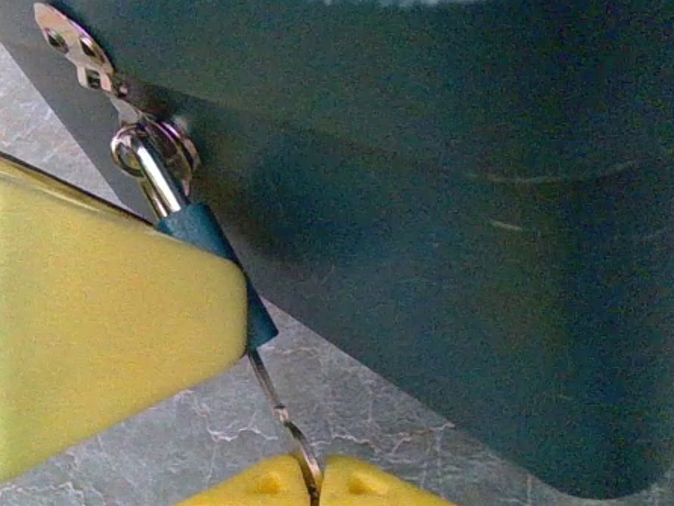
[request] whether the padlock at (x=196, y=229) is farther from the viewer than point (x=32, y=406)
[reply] Yes
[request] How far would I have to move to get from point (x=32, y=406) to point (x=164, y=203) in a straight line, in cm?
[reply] I get 4.0 centimetres.
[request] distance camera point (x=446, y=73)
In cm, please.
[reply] Around 4.2 centimetres.
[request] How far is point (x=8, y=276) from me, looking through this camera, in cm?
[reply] It's about 6.2 centimetres away.
